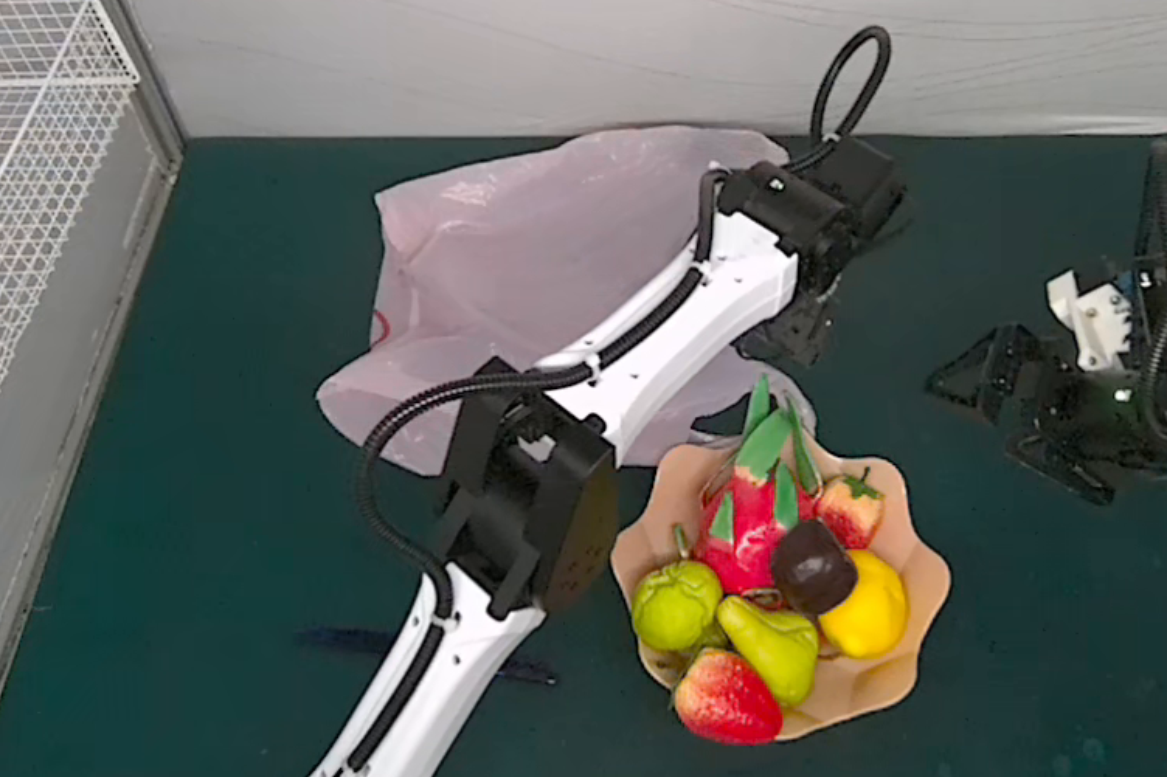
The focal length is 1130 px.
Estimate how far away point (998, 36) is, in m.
1.19
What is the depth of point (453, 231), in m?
1.07
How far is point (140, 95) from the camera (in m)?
1.19
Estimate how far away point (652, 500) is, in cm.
91.4
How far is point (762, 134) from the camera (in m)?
1.14
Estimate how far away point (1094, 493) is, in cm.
75.0
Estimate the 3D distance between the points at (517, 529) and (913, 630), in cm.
36.9
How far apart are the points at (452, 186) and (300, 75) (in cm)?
25.9
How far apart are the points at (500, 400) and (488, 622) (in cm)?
12.7
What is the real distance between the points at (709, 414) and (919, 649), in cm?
23.9
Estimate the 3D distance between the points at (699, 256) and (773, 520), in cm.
26.9
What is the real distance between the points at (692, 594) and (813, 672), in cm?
10.7
